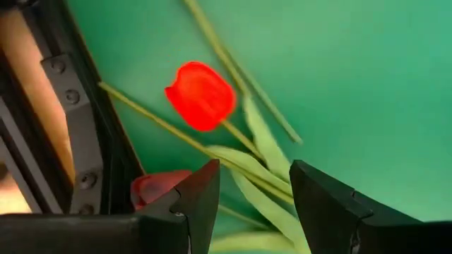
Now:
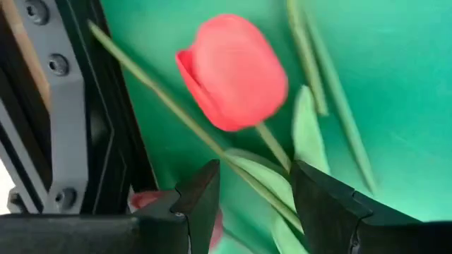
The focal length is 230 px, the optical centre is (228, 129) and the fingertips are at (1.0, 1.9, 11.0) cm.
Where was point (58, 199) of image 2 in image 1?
[83, 180]
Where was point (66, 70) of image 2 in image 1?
[78, 99]
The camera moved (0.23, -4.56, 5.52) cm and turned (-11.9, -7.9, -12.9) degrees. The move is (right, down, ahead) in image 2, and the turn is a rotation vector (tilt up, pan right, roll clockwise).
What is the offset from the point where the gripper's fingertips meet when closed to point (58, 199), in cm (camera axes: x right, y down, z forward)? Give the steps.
Same point in image 1: (83, 180)
Lens distortion: small
Corrected for the turn = (83, 180) rotated by (11.9, 7.9, 12.9) degrees = (123, 103)
Disparity in y = 103 - 199 = -96 px
Pixels from centre = 103 - 129 = -26 px
Depth = (focal length * move down - pixels from centre * move ahead) / disparity = (230 * (-4.56) - (-26) * 5.52) / (-96) = (-1048.8 - (-143.52)) / (-96) = -905.28 / (-96) = 9.4 cm
Right of the camera = (x - centre x) * depth / focal length = (58 - 228) * 9.4 / 230 = -6.9 cm
Down from the camera = (y - centre y) * depth / focal length = (199 - 129) * 9.4 / 230 = 2.9 cm
From the fingertips = (right, down, depth) - fingertips = (-6.9, 2.9, 9.4) - (1.0, 1.9, 11.0) = (-7.9, 1.0, -1.6) cm
Is that point where the fingertips would close? no
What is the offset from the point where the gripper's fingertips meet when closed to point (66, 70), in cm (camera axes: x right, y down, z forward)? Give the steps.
Same point in image 1: (78, 99)
Lens distortion: small
Corrected for the turn = (78, 99) rotated by (11.9, 7.9, 12.9) degrees = (127, 23)
Disparity in x = 127 - 66 = 61 px
Pixels from centre = 127 - 228 = -101 px
Depth = (focal length * move right - pixels from centre * move ahead) / disparity = (230 * 0.23 - (-101) * 5.52) / 61 = (52.9 - (-557.52)) / 61 = 610.42 / 61 = 10.0 cm
Right of the camera: about -7.2 cm
Down from the camera: about -2.6 cm
From the fingertips = (right, down, depth) - fingertips = (-7.2, -2.6, 10.0) - (1.0, 1.9, 11.0) = (-8.2, -4.5, -1.0) cm
Is that point where the fingertips would close? no
